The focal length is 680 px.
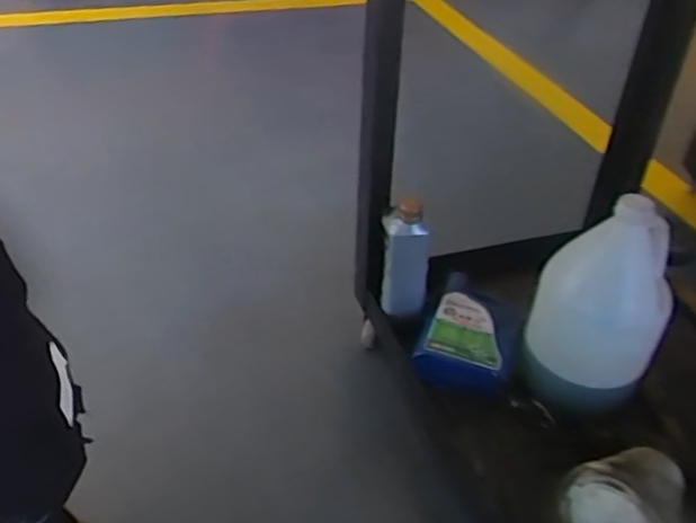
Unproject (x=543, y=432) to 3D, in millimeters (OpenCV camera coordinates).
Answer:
(258, 226, 904)

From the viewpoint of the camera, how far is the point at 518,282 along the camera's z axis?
107.5 centimetres

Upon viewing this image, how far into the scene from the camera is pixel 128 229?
94.54 inches

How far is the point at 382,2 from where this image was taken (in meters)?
0.784

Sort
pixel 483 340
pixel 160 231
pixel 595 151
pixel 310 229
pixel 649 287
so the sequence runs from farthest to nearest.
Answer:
1. pixel 160 231
2. pixel 310 229
3. pixel 595 151
4. pixel 483 340
5. pixel 649 287

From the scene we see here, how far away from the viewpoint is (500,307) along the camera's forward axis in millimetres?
1062

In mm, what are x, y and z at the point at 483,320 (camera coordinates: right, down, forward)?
(197, 86, 993)

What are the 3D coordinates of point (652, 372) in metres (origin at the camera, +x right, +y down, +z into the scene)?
(0.441, 0.161, 0.990)

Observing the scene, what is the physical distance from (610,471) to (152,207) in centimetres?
193.2

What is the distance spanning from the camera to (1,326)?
46.8cm

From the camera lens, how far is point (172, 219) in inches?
91.90

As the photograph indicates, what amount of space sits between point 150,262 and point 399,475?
156.4 cm

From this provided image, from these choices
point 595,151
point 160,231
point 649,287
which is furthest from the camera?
point 160,231

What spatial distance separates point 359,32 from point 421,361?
44.90 inches

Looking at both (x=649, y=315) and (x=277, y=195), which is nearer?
(x=649, y=315)

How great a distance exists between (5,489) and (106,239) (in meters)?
2.039

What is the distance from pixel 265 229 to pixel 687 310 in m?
1.293

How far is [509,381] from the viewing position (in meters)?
0.937

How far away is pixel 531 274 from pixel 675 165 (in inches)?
36.72

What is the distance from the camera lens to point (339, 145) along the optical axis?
75.13 inches

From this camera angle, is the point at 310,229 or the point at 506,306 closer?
the point at 506,306

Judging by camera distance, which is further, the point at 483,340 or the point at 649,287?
the point at 483,340

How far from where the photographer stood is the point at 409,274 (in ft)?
3.274
